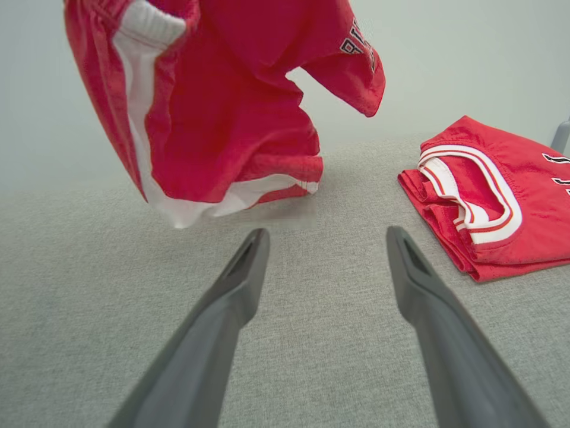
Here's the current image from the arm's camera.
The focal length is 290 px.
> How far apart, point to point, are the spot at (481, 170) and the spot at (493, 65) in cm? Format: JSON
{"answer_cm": 58.8}
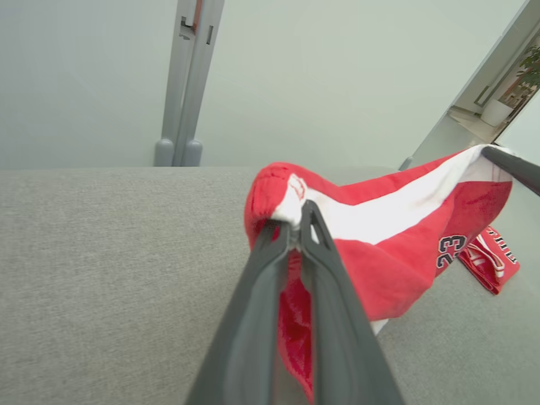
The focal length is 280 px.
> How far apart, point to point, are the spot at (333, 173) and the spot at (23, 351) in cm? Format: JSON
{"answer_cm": 48.5}
